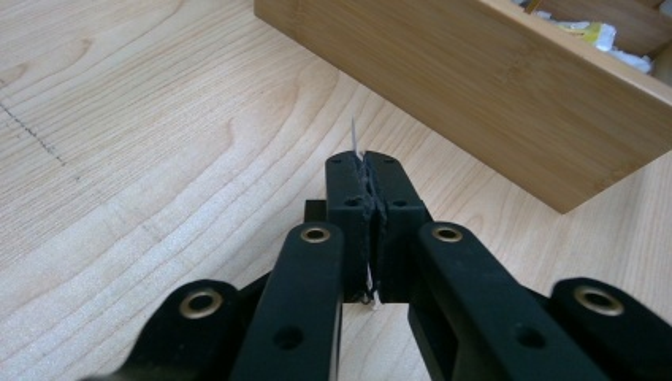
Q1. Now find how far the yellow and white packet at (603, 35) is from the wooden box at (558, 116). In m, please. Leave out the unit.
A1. 0.050

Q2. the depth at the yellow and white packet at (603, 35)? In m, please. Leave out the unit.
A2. 0.166

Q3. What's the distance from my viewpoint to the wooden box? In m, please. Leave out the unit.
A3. 0.158

